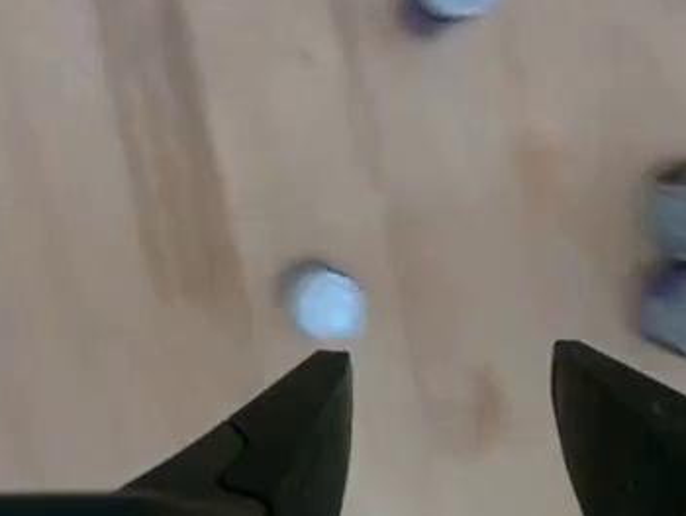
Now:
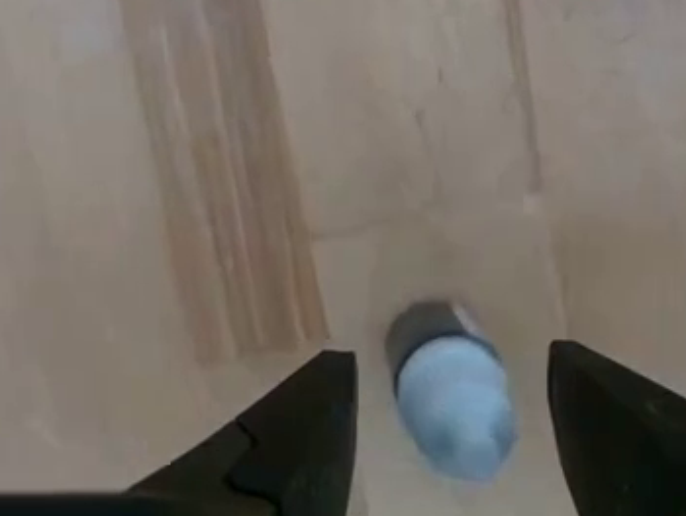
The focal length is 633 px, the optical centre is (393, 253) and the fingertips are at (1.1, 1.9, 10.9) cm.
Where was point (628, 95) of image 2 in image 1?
[429, 130]
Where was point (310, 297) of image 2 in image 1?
[231, 256]
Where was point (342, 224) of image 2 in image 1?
[252, 211]
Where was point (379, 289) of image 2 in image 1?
[276, 249]
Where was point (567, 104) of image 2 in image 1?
[392, 136]
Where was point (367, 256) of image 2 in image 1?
[268, 229]
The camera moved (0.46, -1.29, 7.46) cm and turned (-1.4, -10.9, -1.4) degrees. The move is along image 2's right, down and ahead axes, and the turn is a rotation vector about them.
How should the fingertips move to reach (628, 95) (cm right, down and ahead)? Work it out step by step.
Match in image 1: (429, 130)
Lens distortion: small
Corrected for the turn = (429, 130) rotated by (1.4, 10.9, 1.4) degrees = (557, 112)
Disparity in x = 557 − 628 = -71 px
Pixels from centre = 557 − 393 = 164 px
Depth = (focal length × move right − pixels from centre × move ahead) / disparity = (633 × 0.46 − 164 × 7.46) / (-71) = (291.18 − 1223.44) / (-71) = -932.26 / (-71) = 13.1 cm
Right of the camera = (x − centre x) × depth / focal length = (628 − 393) × 13.1 / 633 = 4.9 cm
Down from the camera = (y − centre y) × depth / focal length = (95 − 253) × 13.1 / 633 = -3.3 cm
Offset = (right, down, depth) − fingertips = (4.9, -3.3, 13.1) − (1.1, 1.9, 10.9) = (3.8, -5.2, 2.2) cm
Would closing now pinch that exact spot? no
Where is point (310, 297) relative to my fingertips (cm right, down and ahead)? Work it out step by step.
Match in image 1: (231, 256)
Lens distortion: small
Corrected for the turn = (231, 256) rotated by (1.4, 10.9, 1.4) degrees = (355, 238)
Disparity in y = 238 − 297 = -59 px
Pixels from centre = 238 − 253 = -15 px
Depth = (focal length × move down − pixels from centre × move ahead) / disparity = (633 × (-1.29) − (-15) × 7.46) / (-59) = (-816.57 − (-111.9)) / (-59) = -704.67 / (-59) = 11.9 cm
Right of the camera = (x − centre x) × depth / focal length = (310 − 393) × 11.9 / 633 = -1.6 cm
Down from the camera = (y − centre y) × depth / focal length = (297 − 253) × 11.9 / 633 = 0.8 cm
Offset = (right, down, depth) − fingertips = (-1.6, 0.8, 11.9) − (1.1, 1.9, 10.9) = (-2.7, -1.1, 1.0) cm
Would closing now pinch that exact spot? maybe
